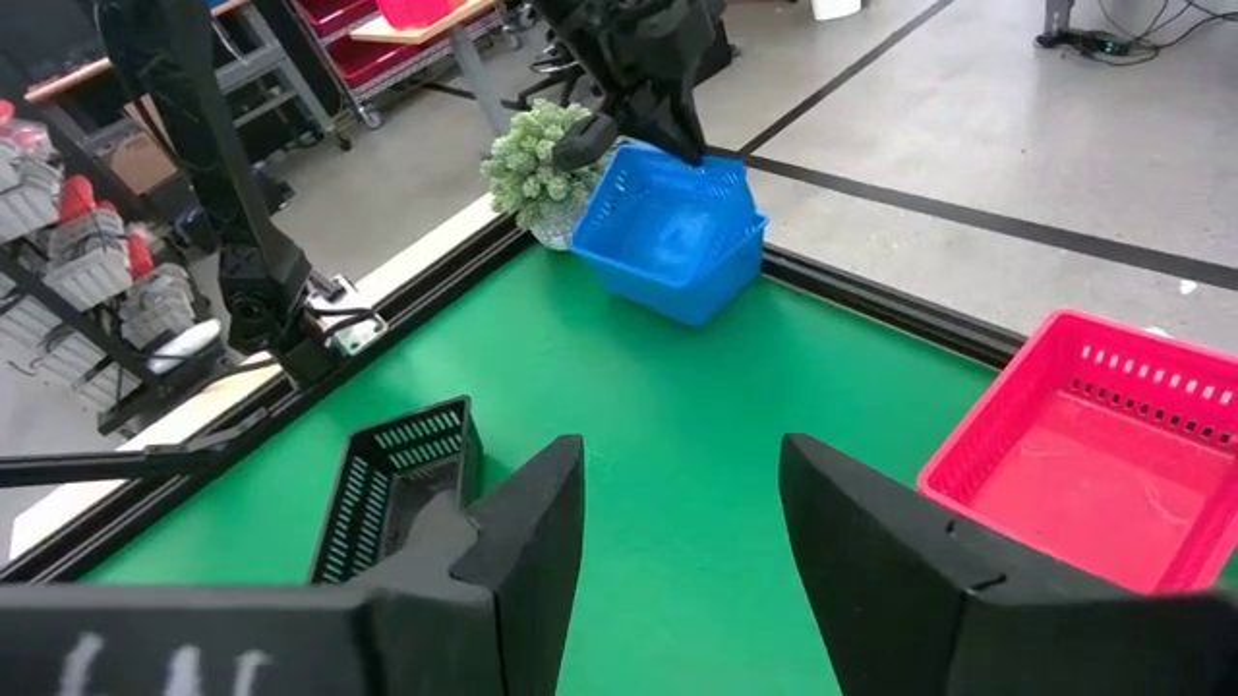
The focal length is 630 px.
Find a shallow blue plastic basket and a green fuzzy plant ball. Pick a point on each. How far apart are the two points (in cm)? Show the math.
Shallow blue plastic basket: at (668, 238), depth ≈ 61.5 cm
Green fuzzy plant ball: at (534, 190), depth ≈ 62.5 cm
Difference in the image plane ≈ 14.1 cm
Depth difference = 62.5 - 61.5 = 1.0 cm
Distance = √(difference in the image plane² + depth difference²) = √(14.1² + 1.0²) = 14.1 cm
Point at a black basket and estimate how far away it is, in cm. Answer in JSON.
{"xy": [414, 457], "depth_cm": 52.8}
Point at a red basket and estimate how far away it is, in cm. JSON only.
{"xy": [1086, 463], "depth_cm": 35.6}
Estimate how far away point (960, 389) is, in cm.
42.3
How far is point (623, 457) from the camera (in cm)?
47.8
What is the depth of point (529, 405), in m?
0.552
